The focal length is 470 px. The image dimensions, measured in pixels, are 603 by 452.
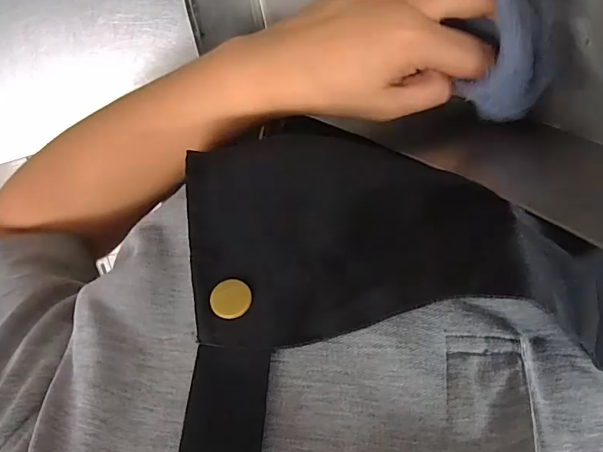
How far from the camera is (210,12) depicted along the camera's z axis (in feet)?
1.443

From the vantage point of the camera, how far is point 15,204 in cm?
25.2

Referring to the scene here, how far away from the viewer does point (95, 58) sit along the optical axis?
469mm

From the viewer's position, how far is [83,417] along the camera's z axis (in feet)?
0.472

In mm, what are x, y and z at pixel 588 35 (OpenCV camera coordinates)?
(151, -102, 201)

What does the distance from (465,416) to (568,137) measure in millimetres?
217

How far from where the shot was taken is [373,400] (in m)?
0.148

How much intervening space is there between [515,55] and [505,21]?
0.018m

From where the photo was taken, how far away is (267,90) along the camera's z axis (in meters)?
0.247

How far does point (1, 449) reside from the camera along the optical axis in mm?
137

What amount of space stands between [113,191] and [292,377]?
15.8 centimetres

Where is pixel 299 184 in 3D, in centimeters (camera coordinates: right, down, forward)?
(-0.1, -1.7, 19.7)

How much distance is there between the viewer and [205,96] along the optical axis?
0.840ft

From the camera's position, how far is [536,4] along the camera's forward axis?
8.15 inches

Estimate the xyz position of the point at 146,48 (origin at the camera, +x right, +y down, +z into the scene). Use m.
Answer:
(-0.171, -0.196, 0.475)
